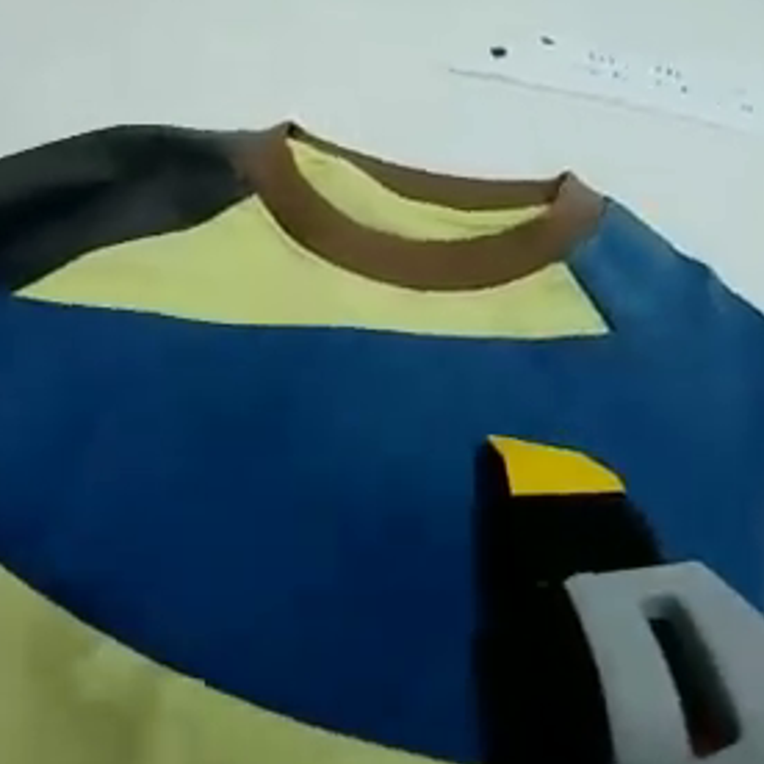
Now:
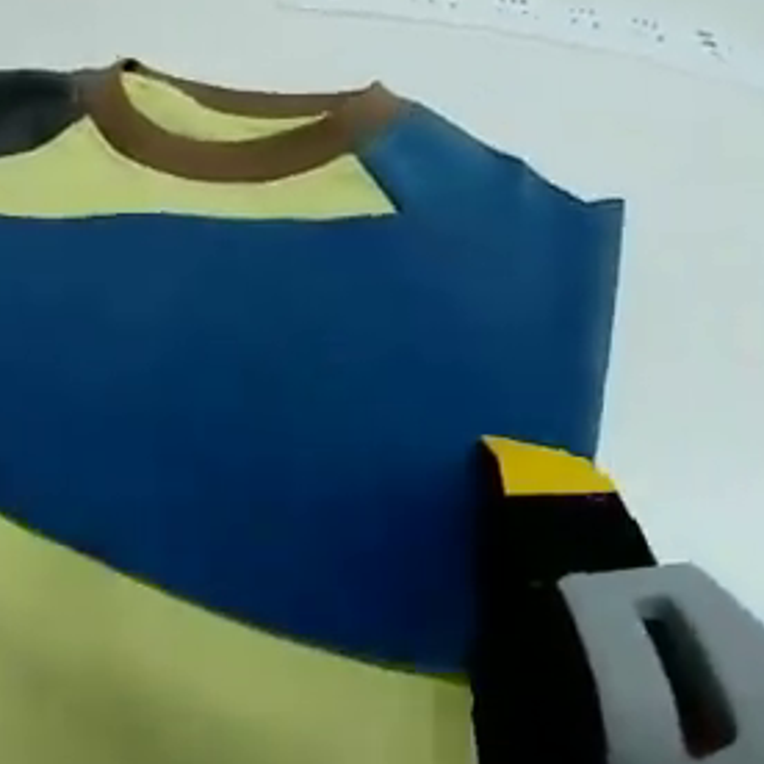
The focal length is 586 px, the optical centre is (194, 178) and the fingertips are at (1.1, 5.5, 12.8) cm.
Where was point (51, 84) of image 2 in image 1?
[201, 148]
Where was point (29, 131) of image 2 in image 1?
[180, 207]
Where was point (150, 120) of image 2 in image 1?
[332, 205]
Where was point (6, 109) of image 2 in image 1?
[145, 175]
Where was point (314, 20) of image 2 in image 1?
[470, 85]
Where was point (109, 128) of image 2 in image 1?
[282, 211]
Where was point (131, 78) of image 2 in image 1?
[299, 149]
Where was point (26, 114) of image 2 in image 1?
[173, 185]
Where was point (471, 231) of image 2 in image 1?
[675, 353]
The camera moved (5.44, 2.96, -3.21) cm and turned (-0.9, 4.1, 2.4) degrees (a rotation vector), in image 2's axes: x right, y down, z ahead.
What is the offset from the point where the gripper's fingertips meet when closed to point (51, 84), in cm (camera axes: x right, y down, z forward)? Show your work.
In image 1: (201, 148)
Lens distortion: small
Corrected for the turn = (201, 148) rotated by (0.9, -4.1, -2.4) degrees = (158, 139)
Parallax in x = 158 − 51 = 107 px
Pixels from centre = 158 − 194 = -36 px
Depth = (focal length × move right − pixels from centre × move ahead) / parallax = (586 × 5.44 − (-36) × (-3.21)) / 107 = (3187.84 − 115.56) / 107 = 3072.28 / 107 = 28.7 cm
Right of the camera ≈ -7.2 cm
Down from the camera ≈ -4.8 cm
Offset = (right, down, depth) − fingertips = (-7.2, -4.8, 28.7) − (1.1, 5.5, 12.8) = (-8.3, -10.3, 15.9) cm
Between the fingers? no
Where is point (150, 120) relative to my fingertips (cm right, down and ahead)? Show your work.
In image 1: (332, 205)
Lens distortion: small
Corrected for the turn = (332, 205) rotated by (0.9, -4.1, -2.4) degrees = (289, 191)
Parallax in x = 289 − 150 = 139 px
Pixels from centre = 289 − 194 = 95 px
Depth = (focal length × move right − pixels from centre × move ahead) / parallax = (586 × 5.44 − 95 × (-3.21)) / 139 = (3187.84 − (-304.95)) / 139 = 3492.79 / 139 = 25.1 cm
Right of the camera = (x − centre x) × depth / focal length = (150 − 194) × 25.1 / 586 = -1.9 cm
Down from the camera = (y − centre y) × depth / focal length = (120 − 178) × 25.1 / 586 = -2.5 cm
Offset = (right, down, depth) − fingertips = (-1.9, -2.5, 25.1) − (1.1, 5.5, 12.8) = (-3.0, -8.0, 12.3) cm
Between the fingers? no
